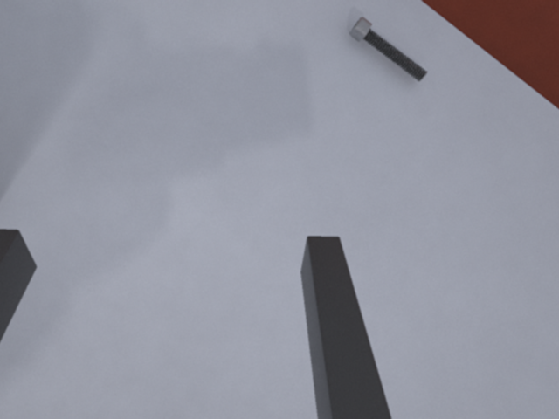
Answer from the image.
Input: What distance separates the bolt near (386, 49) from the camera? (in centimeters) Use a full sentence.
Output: The camera sees the bolt near (386, 49) at a depth of 19.2cm.
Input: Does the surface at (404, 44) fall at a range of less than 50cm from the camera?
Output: Yes.
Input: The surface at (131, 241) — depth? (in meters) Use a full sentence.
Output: From where the picture was taken, the surface at (131, 241) is about 0.143m away.
